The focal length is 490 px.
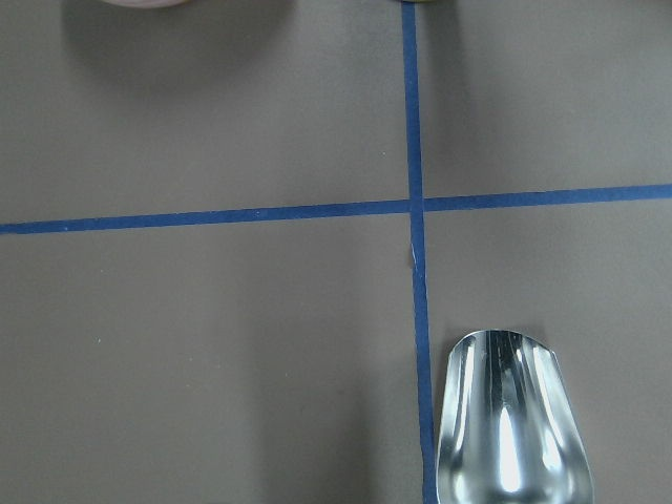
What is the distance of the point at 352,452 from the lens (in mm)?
363

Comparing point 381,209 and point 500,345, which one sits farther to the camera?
point 381,209

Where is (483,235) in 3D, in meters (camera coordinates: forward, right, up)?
(0.358, 0.108, 0.011)

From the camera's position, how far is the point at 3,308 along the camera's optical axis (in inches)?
16.06

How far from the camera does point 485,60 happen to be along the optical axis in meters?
0.364

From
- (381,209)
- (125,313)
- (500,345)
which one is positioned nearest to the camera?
(500,345)

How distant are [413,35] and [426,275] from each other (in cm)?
18.4

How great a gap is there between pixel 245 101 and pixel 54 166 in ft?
0.567

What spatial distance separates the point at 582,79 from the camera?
0.354 meters

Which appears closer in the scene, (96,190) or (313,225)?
(313,225)

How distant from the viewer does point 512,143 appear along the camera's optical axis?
358 mm

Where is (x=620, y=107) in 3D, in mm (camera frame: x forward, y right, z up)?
(350, 204, 103)

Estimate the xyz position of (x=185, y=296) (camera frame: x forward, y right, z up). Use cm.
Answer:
(38.7, -12.1, -3.7)

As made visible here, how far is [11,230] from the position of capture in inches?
16.16

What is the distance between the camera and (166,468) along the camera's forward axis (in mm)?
381

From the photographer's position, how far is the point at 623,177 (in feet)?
1.139

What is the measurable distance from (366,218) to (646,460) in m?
0.259

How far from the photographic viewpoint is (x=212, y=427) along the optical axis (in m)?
0.378

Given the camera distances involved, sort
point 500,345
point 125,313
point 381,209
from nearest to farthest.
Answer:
point 500,345, point 381,209, point 125,313

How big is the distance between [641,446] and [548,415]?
0.242ft

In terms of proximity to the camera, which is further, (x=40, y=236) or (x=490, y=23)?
(x=40, y=236)

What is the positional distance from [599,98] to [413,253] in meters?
0.175

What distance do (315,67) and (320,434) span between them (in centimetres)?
28.3
